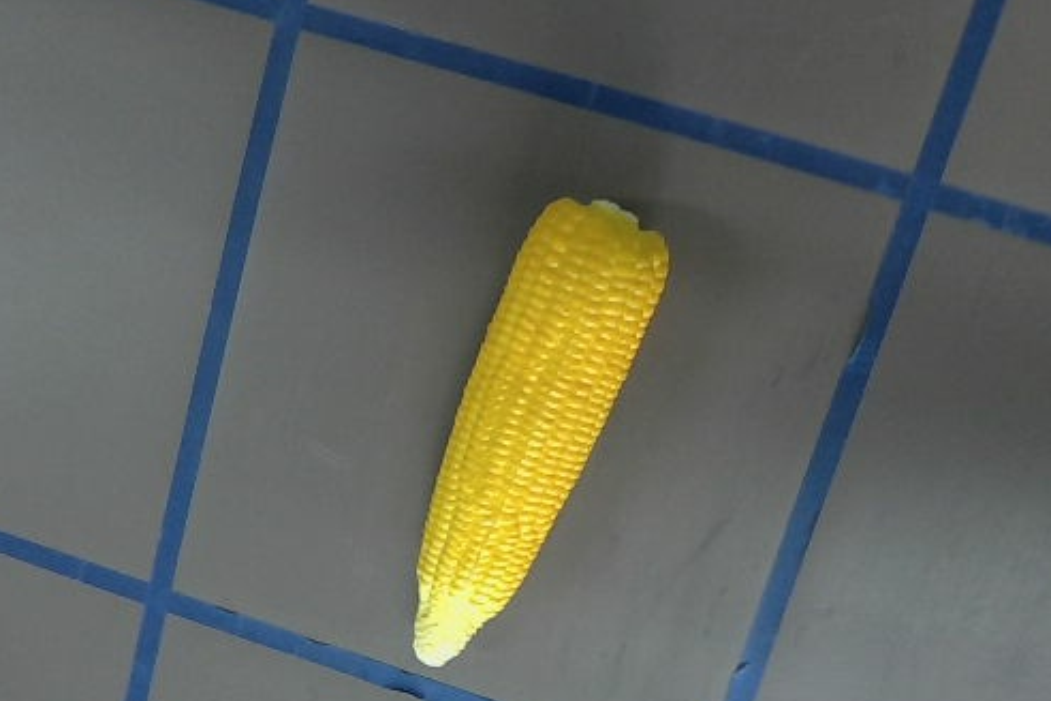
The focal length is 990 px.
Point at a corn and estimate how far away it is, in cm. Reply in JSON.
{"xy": [582, 291], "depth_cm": 32.3}
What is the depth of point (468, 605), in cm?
35.9
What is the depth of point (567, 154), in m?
0.362
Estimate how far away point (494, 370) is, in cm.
33.9
